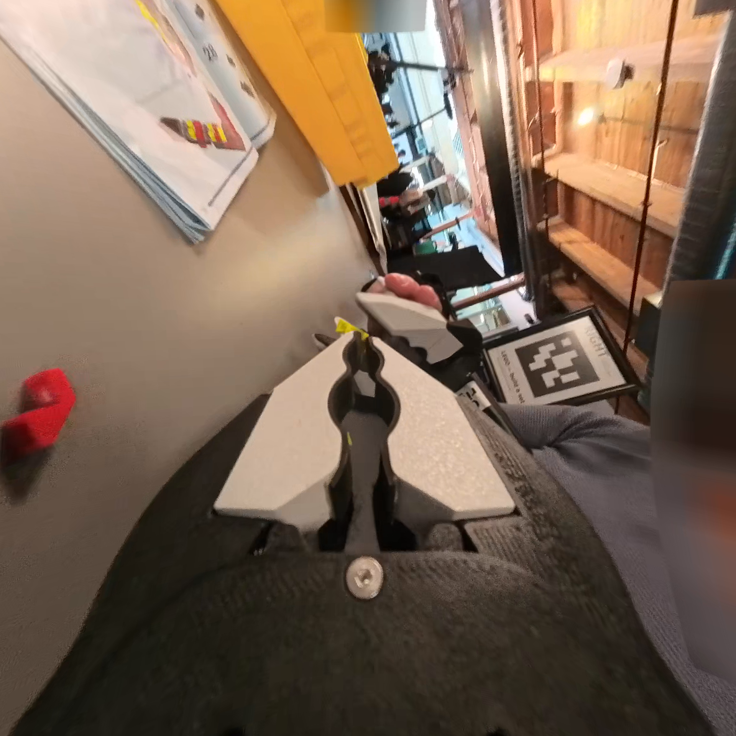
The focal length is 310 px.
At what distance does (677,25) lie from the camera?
8.930ft

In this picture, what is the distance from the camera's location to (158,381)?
102mm

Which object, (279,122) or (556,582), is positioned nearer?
(556,582)

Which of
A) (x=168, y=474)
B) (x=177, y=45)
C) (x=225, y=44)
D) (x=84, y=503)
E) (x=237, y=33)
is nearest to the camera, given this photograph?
(x=84, y=503)

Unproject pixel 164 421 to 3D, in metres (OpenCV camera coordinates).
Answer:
(-0.066, 0.017, 0.100)

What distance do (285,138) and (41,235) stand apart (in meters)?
0.32

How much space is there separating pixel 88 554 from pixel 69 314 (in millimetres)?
62

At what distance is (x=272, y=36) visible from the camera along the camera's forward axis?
0.30 m

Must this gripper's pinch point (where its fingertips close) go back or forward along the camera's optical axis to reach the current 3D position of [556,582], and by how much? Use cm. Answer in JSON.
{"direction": "back", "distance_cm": 9.9}

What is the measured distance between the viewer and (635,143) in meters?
3.65

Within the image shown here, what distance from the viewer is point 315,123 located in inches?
15.27

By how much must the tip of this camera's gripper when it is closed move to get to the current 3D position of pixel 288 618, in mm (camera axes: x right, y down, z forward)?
(-12, 52, -106)

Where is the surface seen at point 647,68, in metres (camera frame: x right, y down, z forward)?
(2.478, -2.658, 2.736)

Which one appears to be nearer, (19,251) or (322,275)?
(19,251)

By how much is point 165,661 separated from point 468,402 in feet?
0.27

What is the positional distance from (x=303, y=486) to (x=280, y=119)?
413mm

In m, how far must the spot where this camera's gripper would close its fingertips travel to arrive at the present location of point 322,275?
0.17

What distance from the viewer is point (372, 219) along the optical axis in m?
0.64

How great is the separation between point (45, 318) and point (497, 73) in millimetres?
7114

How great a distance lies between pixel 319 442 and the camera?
0.260 feet

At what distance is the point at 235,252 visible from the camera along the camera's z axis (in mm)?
170

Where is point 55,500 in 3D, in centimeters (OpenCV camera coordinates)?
(-7.0, 3.0, 6.9)

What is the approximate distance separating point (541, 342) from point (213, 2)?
88.1cm

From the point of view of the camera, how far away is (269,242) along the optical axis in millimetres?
214

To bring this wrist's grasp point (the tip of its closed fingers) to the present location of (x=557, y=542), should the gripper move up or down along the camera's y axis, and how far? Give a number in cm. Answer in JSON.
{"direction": "down", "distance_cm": 4.8}

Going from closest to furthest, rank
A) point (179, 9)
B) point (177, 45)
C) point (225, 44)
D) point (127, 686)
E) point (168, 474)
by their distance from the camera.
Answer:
point (127, 686), point (168, 474), point (177, 45), point (179, 9), point (225, 44)

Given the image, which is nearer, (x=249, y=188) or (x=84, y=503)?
(x=84, y=503)
